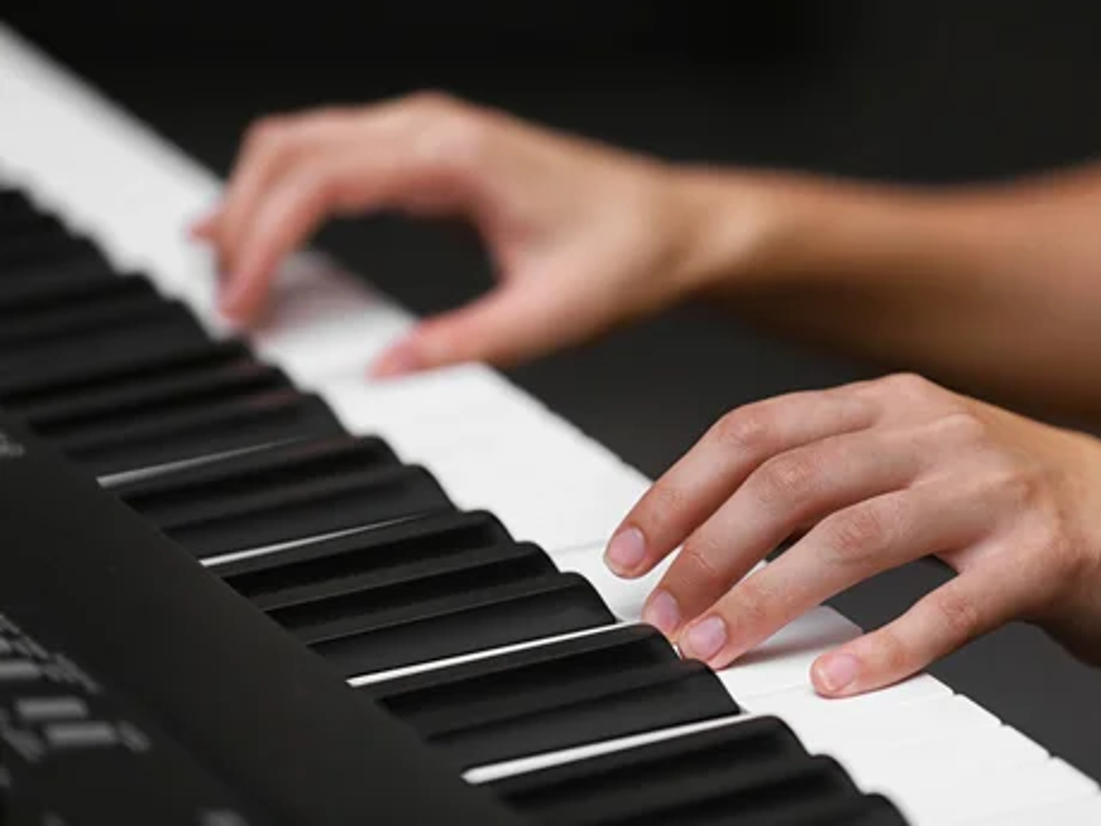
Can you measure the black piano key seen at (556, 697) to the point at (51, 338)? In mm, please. 298 millimeters
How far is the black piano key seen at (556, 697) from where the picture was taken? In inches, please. 32.0 inches
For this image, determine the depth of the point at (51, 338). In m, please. 1.046 meters
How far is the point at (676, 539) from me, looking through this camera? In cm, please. 85.4 centimeters
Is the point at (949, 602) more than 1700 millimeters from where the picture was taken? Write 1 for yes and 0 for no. 0
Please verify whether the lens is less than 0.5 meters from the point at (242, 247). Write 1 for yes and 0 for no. 0
